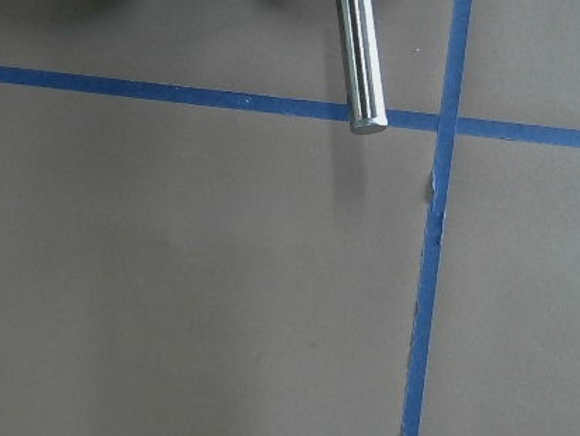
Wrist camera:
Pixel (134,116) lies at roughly 38.5 cm from the camera.
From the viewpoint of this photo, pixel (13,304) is 38.4 cm away.
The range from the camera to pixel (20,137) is 38.5 cm.
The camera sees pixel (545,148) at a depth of 38.6 cm.
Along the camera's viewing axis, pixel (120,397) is 38.3 cm out.
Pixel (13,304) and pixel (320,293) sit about 18.5 cm from each other.
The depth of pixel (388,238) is 38.5 cm.
